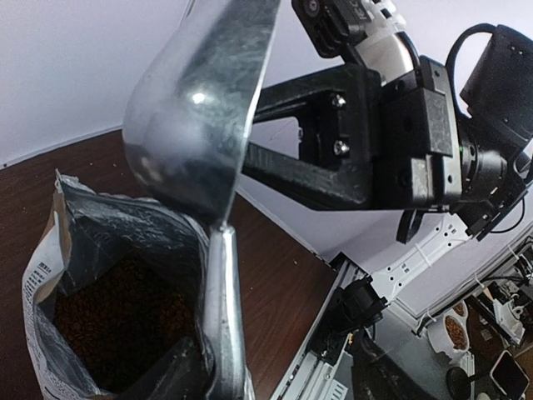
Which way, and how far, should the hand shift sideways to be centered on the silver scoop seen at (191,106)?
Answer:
About 2.1 centimeters left, I think.
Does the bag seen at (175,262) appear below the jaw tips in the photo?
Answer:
No.
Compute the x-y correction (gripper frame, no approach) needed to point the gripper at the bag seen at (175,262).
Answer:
It's 8.9 centimeters left and 5.2 centimeters down in the gripper's frame.
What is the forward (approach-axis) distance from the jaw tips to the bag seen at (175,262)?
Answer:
Estimated 12.8 centimeters.
